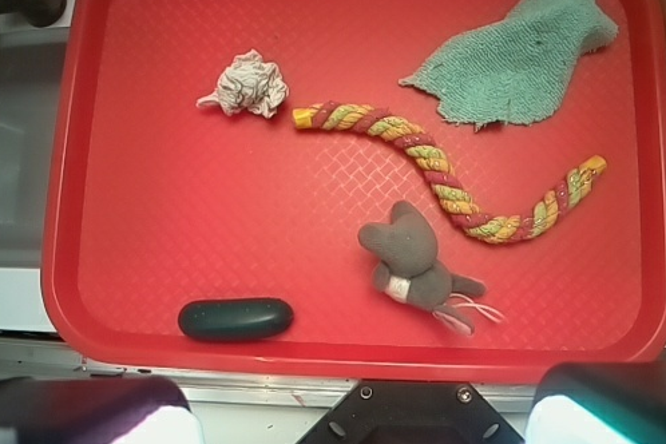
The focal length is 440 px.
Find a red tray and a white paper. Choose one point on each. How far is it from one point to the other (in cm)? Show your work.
Red tray: pixel (88, 211), depth ≈ 28.0 cm
White paper: pixel (248, 87), depth ≈ 26.2 cm
Offset across the image ≈ 13.1 cm
Depth offset = 28.0 - 26.2 = 1.8 cm
Distance = sqrt(offset across the image^2 + depth offset^2) = sqrt(13.1^2 + 1.8^2) = 13.2 cm
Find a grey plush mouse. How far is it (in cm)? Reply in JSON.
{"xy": [409, 264], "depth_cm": 23.5}
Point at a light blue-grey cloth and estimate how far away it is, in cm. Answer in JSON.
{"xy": [518, 52], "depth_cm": 26.8}
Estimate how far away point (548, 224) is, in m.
0.263
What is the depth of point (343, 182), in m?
0.277
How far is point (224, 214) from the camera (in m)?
0.278
